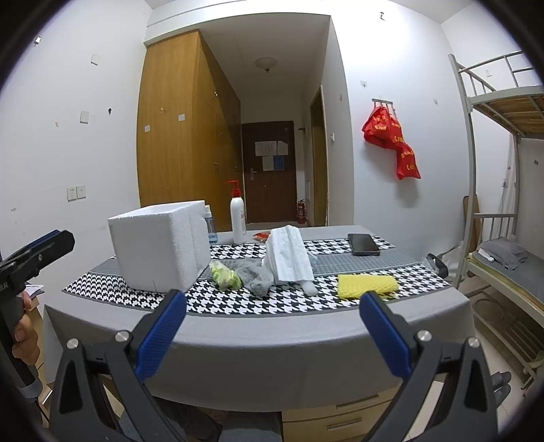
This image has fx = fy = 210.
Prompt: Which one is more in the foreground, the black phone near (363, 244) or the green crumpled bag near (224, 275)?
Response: The green crumpled bag is the nearer one.

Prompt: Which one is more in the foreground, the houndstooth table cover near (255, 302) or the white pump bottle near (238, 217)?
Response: The houndstooth table cover is the nearer one.

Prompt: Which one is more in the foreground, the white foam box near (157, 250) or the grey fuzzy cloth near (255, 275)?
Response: The white foam box is the nearer one.

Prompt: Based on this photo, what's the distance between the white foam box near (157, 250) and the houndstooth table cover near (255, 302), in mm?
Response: About 207 mm apart.

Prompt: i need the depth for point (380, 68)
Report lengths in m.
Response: Approximately 1.203 m.

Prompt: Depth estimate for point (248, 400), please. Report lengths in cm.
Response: Somewhere near 26.5 cm.

